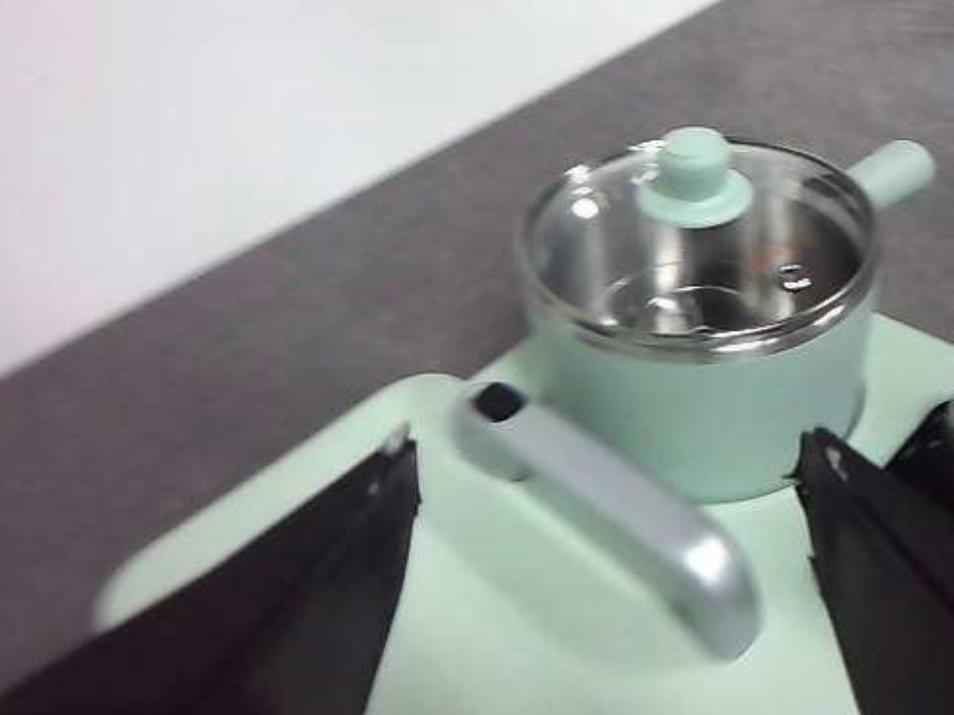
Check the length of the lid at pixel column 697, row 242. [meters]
roughly 0.152 m
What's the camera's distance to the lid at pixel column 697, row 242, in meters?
roughly 0.377 m
